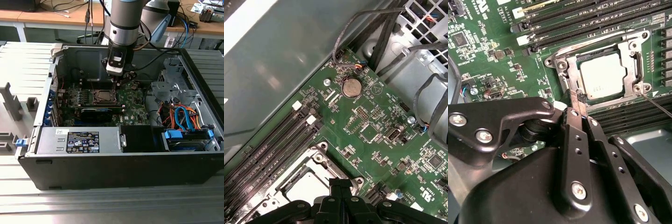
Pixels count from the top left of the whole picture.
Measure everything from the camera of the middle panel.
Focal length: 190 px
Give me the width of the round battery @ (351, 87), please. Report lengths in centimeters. about 2.1 centimeters
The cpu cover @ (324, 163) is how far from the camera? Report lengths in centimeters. about 19.9 centimeters
